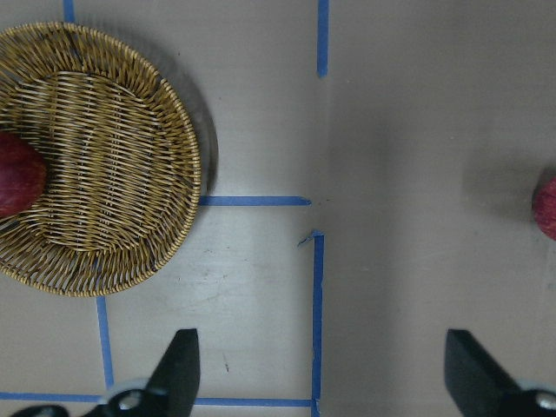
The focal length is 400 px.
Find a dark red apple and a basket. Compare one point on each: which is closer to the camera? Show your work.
Dark red apple: pixel (22, 164), depth ~ 35.5 cm
Basket: pixel (109, 125), depth ~ 39.2 cm
Depths: 35.5 < 39.2
Closer: dark red apple
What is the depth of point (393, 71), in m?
0.383
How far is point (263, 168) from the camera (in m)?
0.405
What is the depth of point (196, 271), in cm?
42.9
